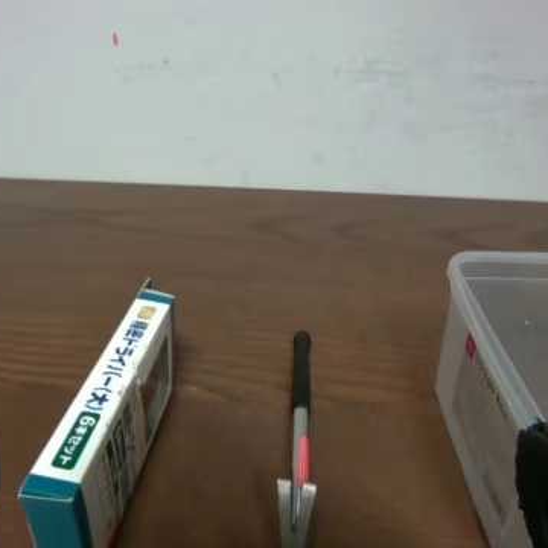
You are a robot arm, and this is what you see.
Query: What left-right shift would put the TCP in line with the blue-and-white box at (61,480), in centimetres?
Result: Left 3.7 cm.
